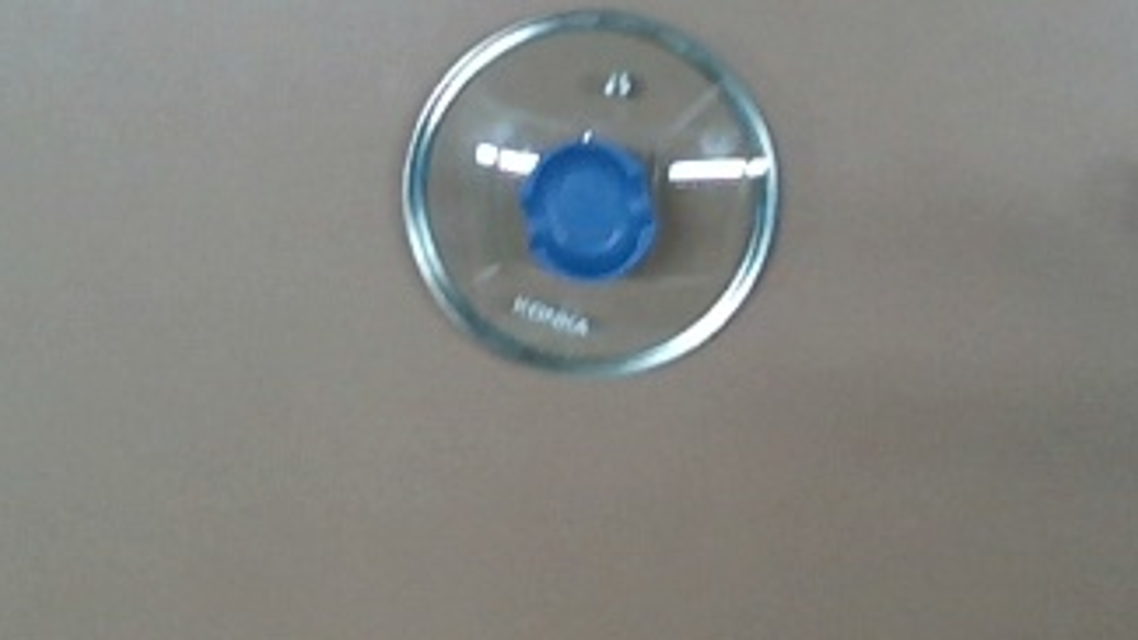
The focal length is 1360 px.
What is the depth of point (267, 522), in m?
0.66
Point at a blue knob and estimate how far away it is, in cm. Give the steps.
Location: (590, 201)
Edge pixels: (590, 138), (590, 278)
Span in pixels = 278 - 138 = 140 px
Actual span ~ 6.1 cm
Depth = focal length * actual span / span in pixels = 1360 * 6.1 / 140 = 59.3 cm
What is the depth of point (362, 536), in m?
0.66
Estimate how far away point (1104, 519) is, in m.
0.67
